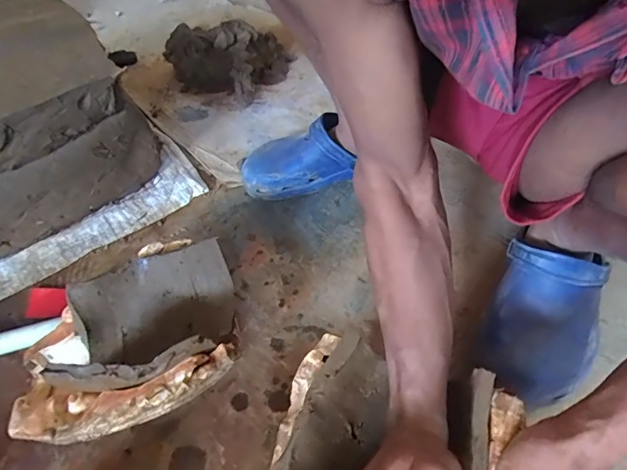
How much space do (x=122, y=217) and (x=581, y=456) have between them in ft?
2.048

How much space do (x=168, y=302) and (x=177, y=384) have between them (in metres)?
0.131

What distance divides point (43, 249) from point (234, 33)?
1.648 feet

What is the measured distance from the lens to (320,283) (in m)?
0.548

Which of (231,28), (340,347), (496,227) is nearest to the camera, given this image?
(340,347)

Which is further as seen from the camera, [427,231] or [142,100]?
[142,100]

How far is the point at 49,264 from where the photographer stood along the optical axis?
599 millimetres

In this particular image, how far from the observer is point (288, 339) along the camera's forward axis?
49.8 cm

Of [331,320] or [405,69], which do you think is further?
[331,320]

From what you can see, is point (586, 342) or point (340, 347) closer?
point (340, 347)

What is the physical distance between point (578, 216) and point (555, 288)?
0.083m

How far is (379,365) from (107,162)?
47.9 centimetres

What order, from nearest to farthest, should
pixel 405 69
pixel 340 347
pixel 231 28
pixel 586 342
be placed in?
pixel 405 69, pixel 340 347, pixel 586 342, pixel 231 28

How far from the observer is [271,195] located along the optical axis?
25.37 inches

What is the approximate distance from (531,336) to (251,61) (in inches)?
26.43

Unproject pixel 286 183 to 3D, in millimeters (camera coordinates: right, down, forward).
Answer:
(-41, -77, 628)

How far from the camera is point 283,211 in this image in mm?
637

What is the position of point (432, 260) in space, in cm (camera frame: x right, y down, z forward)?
(10.6, 2.3, 37.4)

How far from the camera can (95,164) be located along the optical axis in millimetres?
598

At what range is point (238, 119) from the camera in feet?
2.611

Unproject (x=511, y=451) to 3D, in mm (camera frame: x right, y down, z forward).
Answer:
(138, 151, 292)

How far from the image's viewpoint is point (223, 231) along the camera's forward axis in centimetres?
62.0

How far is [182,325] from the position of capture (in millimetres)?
477
